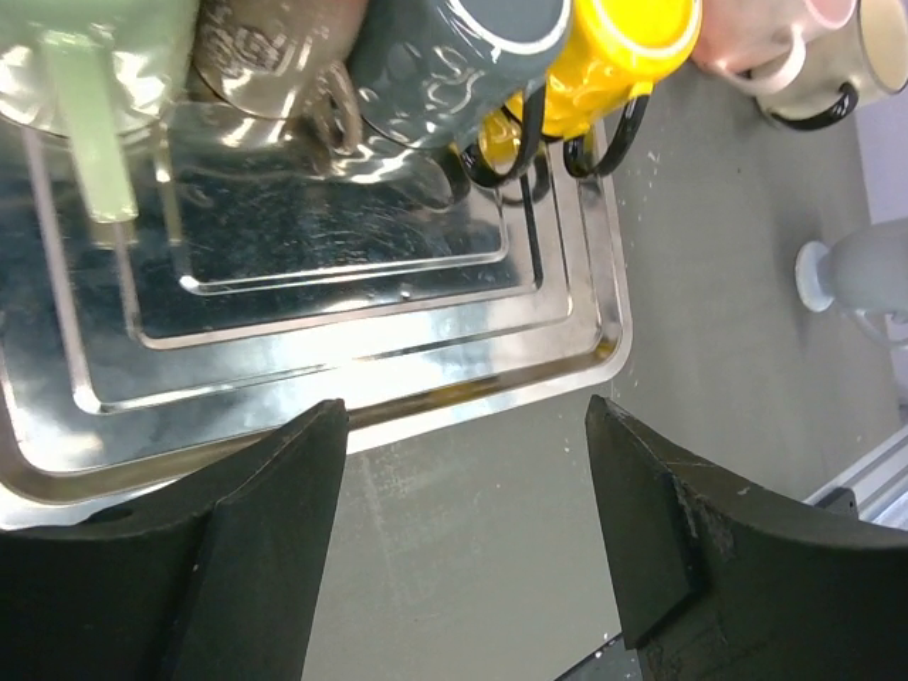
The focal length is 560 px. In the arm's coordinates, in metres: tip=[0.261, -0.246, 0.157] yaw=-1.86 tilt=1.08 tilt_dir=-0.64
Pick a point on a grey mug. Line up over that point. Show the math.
Grey mug: pixel (270, 56)
Where the gripper would land: (313, 406)
Offset right in the picture: about -0.039 m
Offset up in the picture: about 0.137 m
Picture right, in the arm's axes = (cos(yaw), sin(yaw)) = (cos(-1.86), sin(-1.86)) = (-0.285, -0.958)
Picture up, in the arm's axes = (-sin(yaw), cos(yaw)) = (0.958, -0.285)
Move = offset right * picture right + offset up * picture up = -0.039 * (-0.285, -0.958) + 0.137 * (0.958, -0.285) = (0.142, -0.002) m
Goal = tip + move = (0.261, -0.246) + (0.142, -0.002) = (0.403, -0.248) m
Distance to move = sqrt(0.142^2 + (-0.002)^2) = 0.142 m
Already lined up (within 0.02 m)? 0.142 >= 0.02, so no
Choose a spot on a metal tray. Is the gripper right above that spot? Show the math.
Metal tray: pixel (139, 375)
Where the gripper would land: (313, 406)
Offset right in the picture: about -0.075 m
Offset up in the picture: about 0.013 m
Picture right, in the arm's axes = (cos(yaw), sin(yaw)) = (cos(-1.86), sin(-1.86)) = (-0.285, -0.958)
Picture up, in the arm's axes = (-sin(yaw), cos(yaw)) = (0.958, -0.285)
Move = offset right * picture right + offset up * picture up = -0.075 * (-0.285, -0.958) + 0.013 * (0.958, -0.285) = (0.034, 0.068) m
Goal = tip + move = (0.261, -0.246) + (0.034, 0.068) = (0.295, -0.178) m
Distance to move = sqrt(0.034^2 + 0.068^2) = 0.076 m
Lined up (within 0.02 m)? 0.076 >= 0.02, so no
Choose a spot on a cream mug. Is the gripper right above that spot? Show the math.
Cream mug: pixel (856, 67)
Where the gripper would land: (313, 406)
Offset right in the picture: about 0.365 m
Offset up in the picture: about 0.246 m
Picture right, in the arm's axes = (cos(yaw), sin(yaw)) = (cos(-1.86), sin(-1.86)) = (-0.285, -0.958)
Picture up, in the arm's axes = (-sin(yaw), cos(yaw)) = (0.958, -0.285)
Move = offset right * picture right + offset up * picture up = 0.365 * (-0.285, -0.958) + 0.246 * (0.958, -0.285) = (0.132, -0.420) m
Goal = tip + move = (0.261, -0.246) + (0.132, -0.420) = (0.393, -0.666) m
Distance to move = sqrt(0.132^2 + (-0.420)^2) = 0.440 m
Lined up (within 0.02 m)? 0.440 >= 0.02, so no
